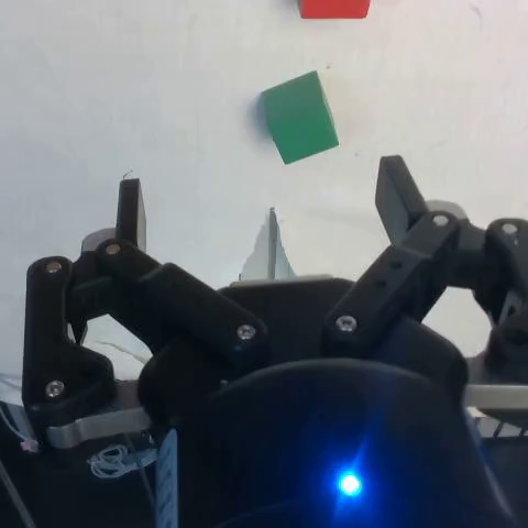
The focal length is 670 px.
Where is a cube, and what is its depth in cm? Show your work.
Location: (297, 112)
Edges: (286, 81), (312, 154)
Apparent span = √((312 - 286)² + (154 - 81)²) = 77 px
Real span ≈ 6.9 cm
Depth = focal length · real span / apparent span = 670 · 6.9 / 77 = 60.0 cm
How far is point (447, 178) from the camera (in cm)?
67.3
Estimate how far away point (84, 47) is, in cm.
56.8
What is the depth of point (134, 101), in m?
0.607
